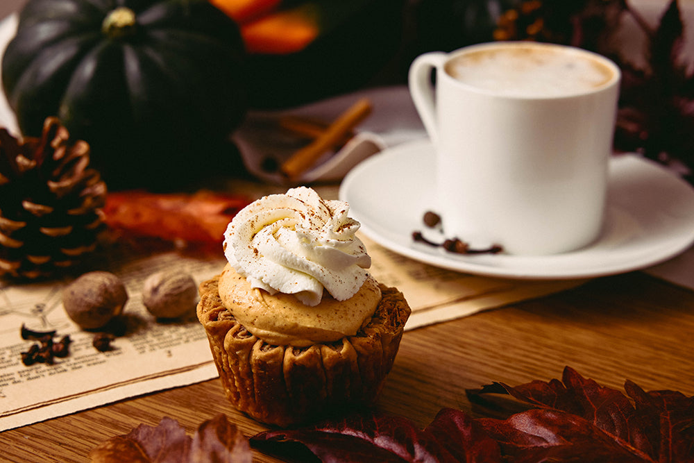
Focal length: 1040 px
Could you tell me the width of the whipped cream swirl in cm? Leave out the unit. 4.7
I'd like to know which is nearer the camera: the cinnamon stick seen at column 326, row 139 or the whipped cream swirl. whipped cream swirl
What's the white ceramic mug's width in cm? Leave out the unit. 7.5
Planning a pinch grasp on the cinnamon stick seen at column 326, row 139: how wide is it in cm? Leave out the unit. 0.9
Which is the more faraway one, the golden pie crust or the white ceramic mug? white ceramic mug
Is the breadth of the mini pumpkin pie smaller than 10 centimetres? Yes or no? yes
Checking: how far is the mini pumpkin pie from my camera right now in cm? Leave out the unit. 32.6
